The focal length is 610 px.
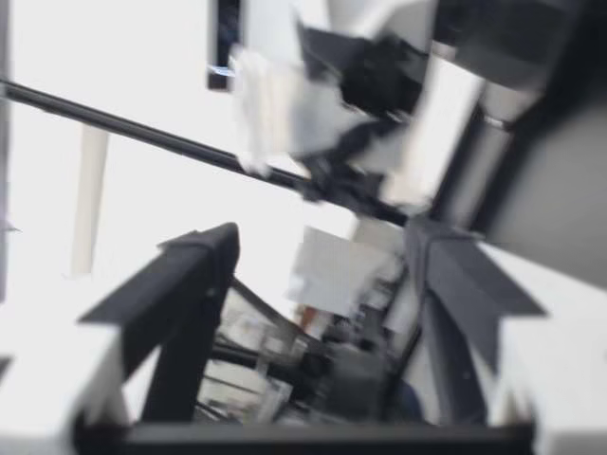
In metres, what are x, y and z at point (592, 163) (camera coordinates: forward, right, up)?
(0.463, 0.224, 0.056)

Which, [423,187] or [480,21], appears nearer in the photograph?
[480,21]

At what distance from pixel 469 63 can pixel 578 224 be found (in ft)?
0.761

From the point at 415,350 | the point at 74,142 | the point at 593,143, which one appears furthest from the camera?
the point at 74,142

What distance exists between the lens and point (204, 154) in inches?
36.34

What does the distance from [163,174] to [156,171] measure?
0.090 feet

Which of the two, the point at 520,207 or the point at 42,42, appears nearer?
the point at 520,207

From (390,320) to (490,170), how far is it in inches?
14.52

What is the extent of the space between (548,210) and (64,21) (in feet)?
6.088

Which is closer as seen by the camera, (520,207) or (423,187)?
(520,207)

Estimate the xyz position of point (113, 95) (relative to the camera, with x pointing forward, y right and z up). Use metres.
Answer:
(1.999, -0.620, 0.468)

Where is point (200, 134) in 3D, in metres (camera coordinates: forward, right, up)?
(1.992, -0.330, 0.338)

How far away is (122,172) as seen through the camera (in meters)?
2.215

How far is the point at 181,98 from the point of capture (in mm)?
1965

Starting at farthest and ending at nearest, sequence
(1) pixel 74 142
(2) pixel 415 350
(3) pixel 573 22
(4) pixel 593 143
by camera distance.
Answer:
(1) pixel 74 142
(2) pixel 415 350
(3) pixel 573 22
(4) pixel 593 143

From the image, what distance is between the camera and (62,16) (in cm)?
193.9

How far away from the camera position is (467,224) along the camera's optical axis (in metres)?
0.703

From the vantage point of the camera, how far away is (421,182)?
0.953m

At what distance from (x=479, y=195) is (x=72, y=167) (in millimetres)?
1871

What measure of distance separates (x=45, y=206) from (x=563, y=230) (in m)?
2.190

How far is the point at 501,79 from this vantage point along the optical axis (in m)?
0.618

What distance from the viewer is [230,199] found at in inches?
85.88

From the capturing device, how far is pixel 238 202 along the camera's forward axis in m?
2.178
